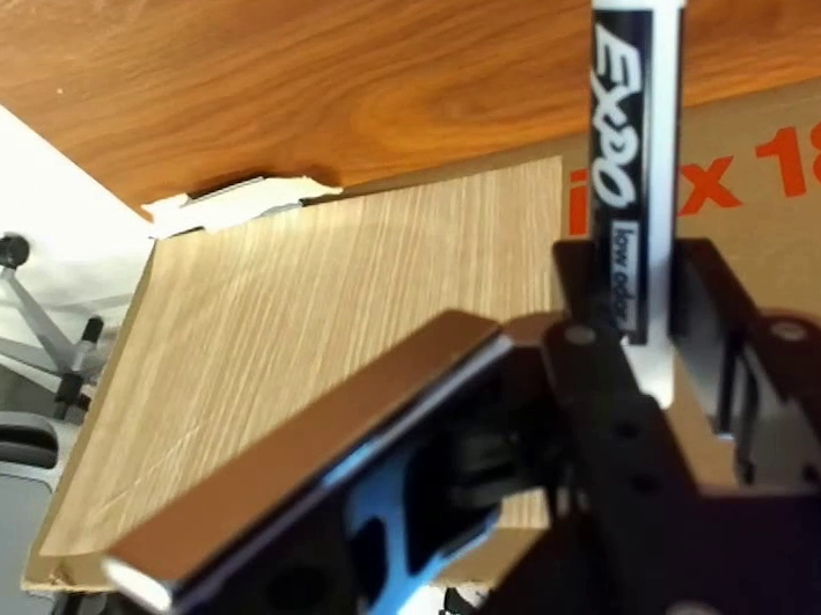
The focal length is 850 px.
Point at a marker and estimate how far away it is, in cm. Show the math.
Location: (639, 115)
Edges: (591, 90), (678, 94)
Span in pixels = √((678 − 591)² + (94 − 90)²) = 87 px
Physical span ≈ 1.5 cm
Depth = focal length × physical span / span in pixels = 850 × 1.5 / 87 = 14.7 cm
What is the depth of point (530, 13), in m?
0.305
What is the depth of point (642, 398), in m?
0.104
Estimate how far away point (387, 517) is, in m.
0.095
